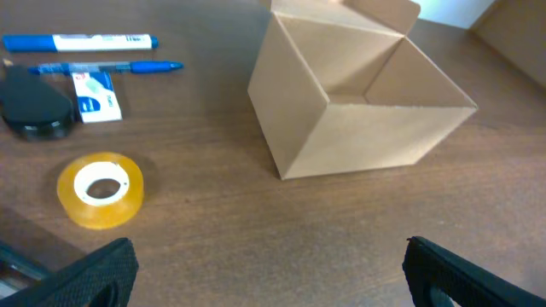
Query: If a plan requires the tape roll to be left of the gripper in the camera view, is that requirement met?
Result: Yes.
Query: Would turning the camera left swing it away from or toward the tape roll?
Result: Toward.
